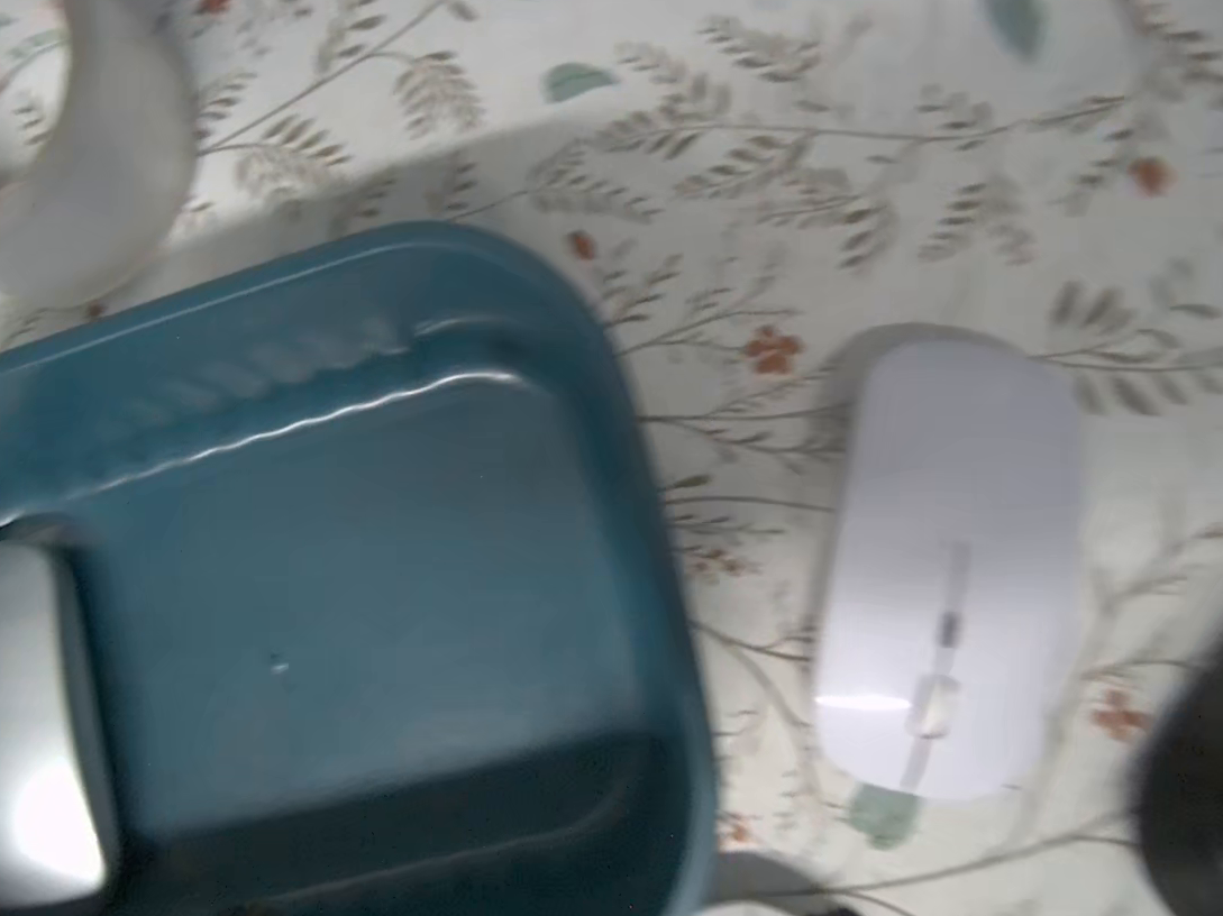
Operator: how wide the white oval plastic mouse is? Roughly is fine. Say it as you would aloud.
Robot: six centimetres
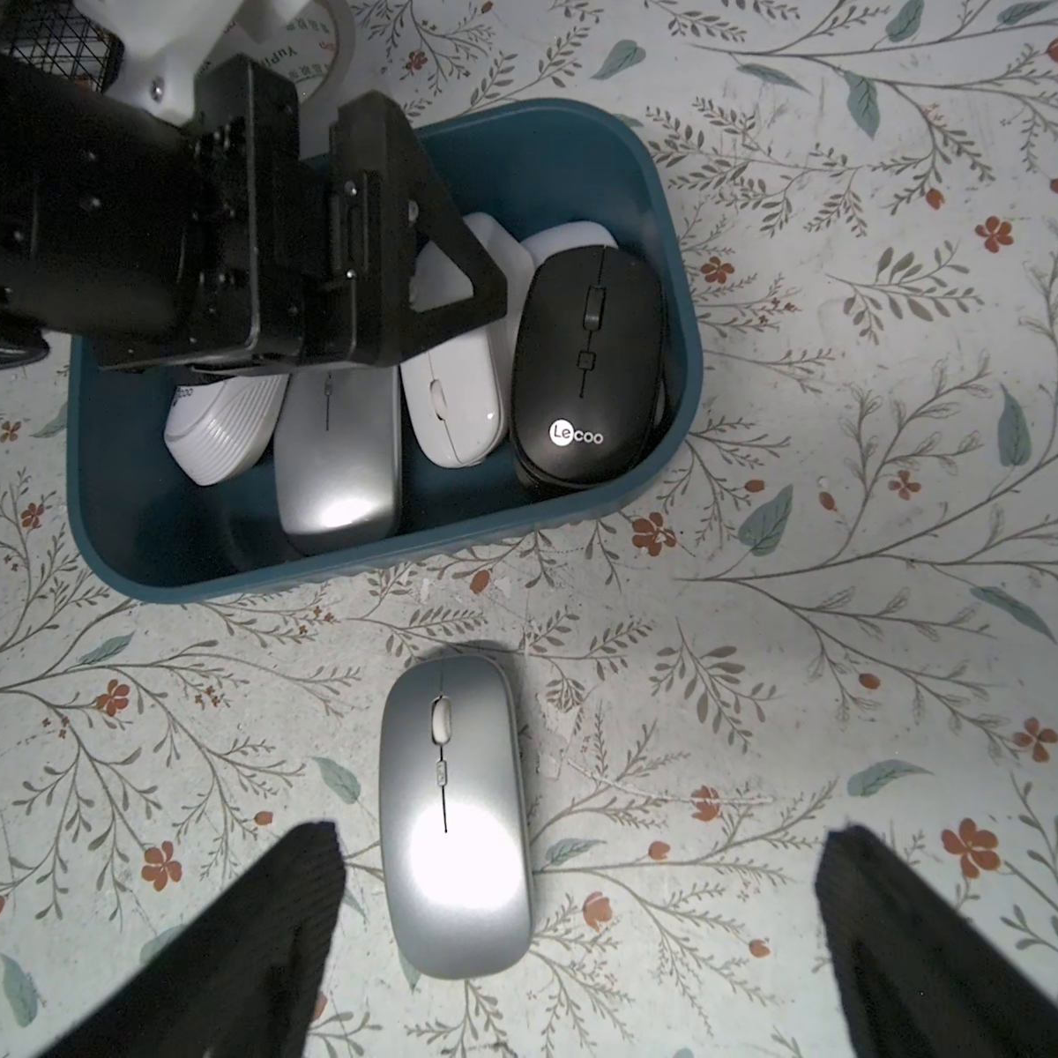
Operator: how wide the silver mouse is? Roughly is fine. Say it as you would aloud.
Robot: six centimetres
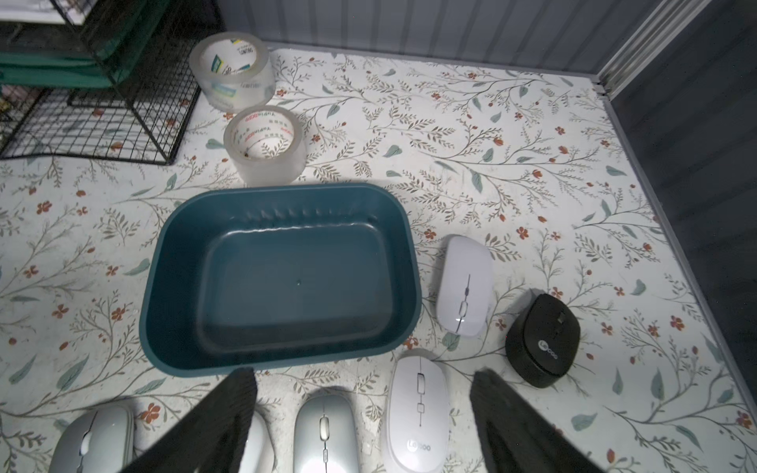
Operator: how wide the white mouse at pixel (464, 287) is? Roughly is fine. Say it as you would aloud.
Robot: six centimetres
